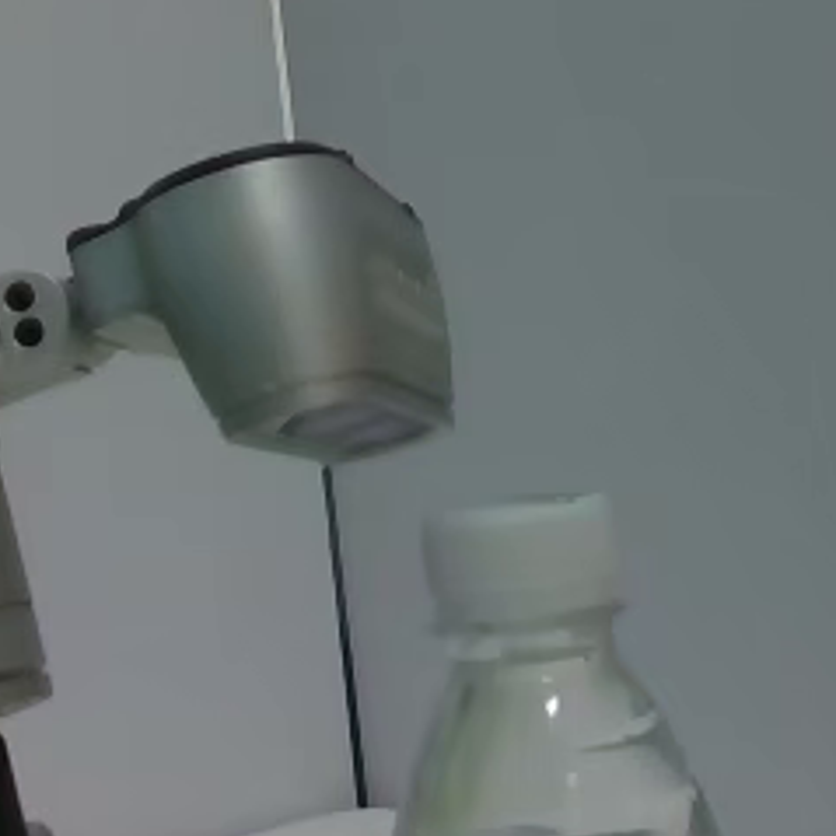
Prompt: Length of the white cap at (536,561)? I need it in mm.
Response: 31 mm.

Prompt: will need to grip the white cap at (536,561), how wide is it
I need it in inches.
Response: Best guess: 0.7 in.

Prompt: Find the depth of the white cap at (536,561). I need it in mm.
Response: I'd estimate 337 mm.

